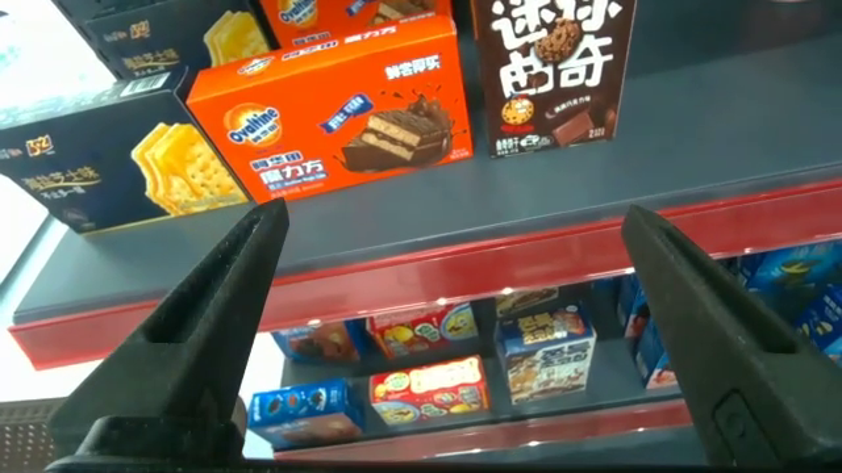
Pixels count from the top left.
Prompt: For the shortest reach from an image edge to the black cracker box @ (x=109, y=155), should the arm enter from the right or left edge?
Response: left

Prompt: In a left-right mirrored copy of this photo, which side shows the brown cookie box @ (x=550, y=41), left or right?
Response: left

